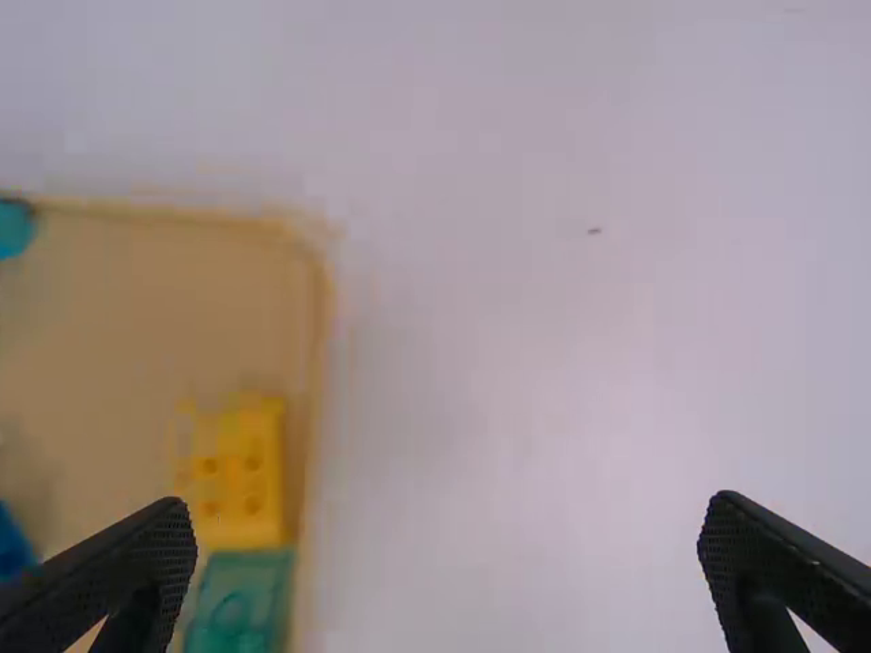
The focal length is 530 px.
Placing a thin print of this photo face up on a lightbox and looking down, which side would the teal block at x=238, y=599 appear on: left or right?
A: left
B: right
-> A
Compared with panning right, does panning the camera left carry less or more chance of the yellow block at x=247, y=470 blocking the middle of the view?
A: less
B: more
-> B
